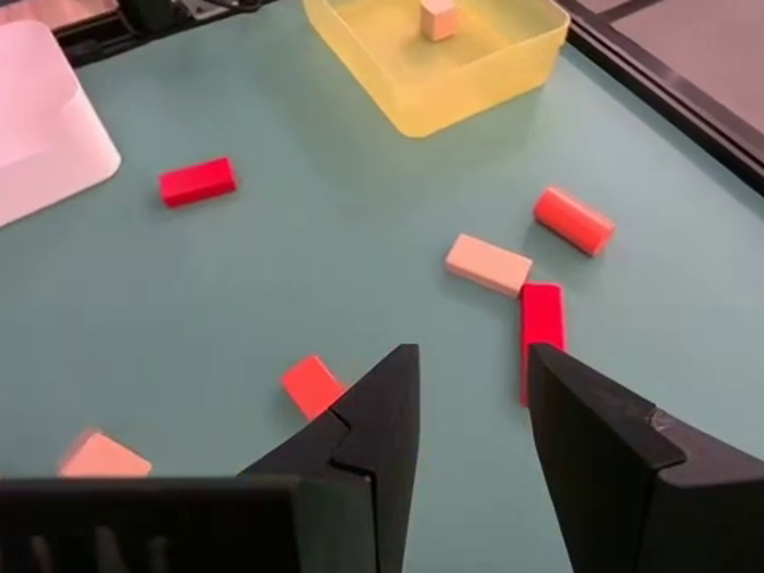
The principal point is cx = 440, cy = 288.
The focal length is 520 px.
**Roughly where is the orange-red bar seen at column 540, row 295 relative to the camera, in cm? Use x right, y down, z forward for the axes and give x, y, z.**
7.7, 0.9, 38.4

